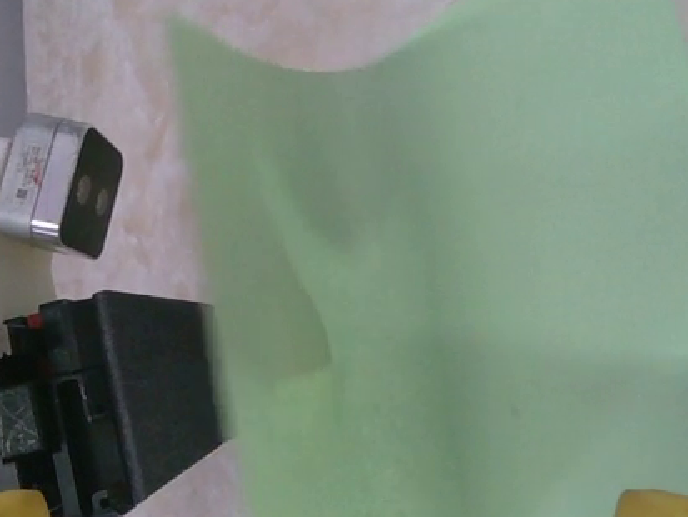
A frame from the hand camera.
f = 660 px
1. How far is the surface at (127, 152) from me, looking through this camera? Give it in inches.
~17.1 in
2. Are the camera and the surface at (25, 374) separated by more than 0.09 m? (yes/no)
yes
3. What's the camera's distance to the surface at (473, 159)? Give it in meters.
~0.200 m
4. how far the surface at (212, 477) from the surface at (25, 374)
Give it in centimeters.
~17.8 cm
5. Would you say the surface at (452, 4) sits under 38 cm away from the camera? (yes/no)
yes
